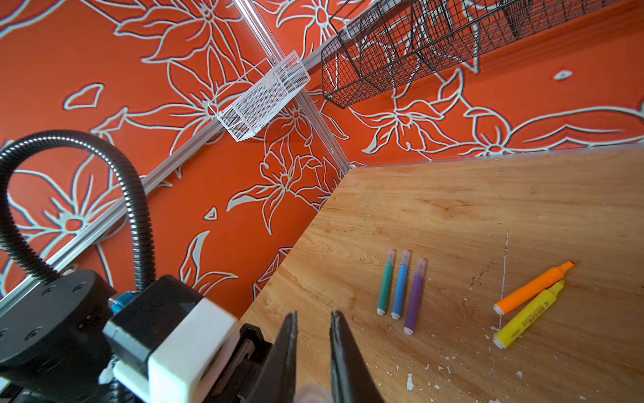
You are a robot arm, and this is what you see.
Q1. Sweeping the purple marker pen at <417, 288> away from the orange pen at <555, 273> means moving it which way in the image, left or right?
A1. left

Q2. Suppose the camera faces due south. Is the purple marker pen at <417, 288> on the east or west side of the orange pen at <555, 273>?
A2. east

